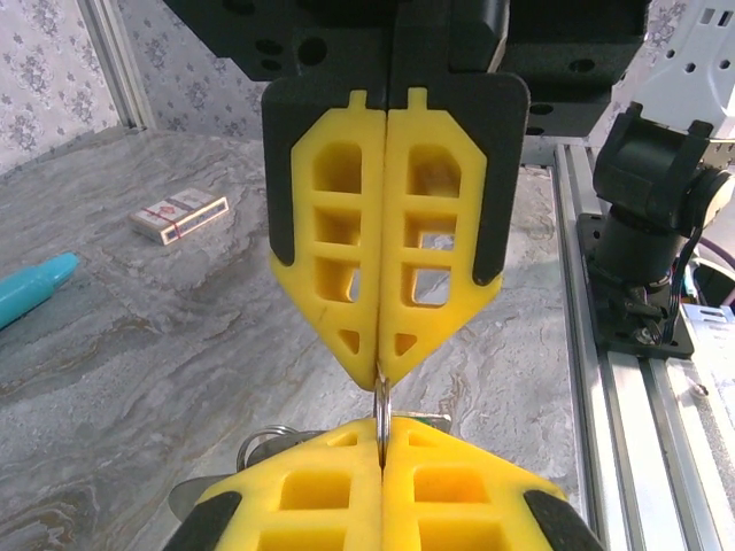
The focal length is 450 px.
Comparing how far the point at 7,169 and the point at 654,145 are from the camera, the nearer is the point at 654,145.
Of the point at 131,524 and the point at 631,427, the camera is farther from the point at 631,427.
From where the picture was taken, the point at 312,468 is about 0.071 meters away.
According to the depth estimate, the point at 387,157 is 0.088 meters from the camera.
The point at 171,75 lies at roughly 0.763 meters from the camera.
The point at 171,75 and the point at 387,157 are 0.824 meters apart.
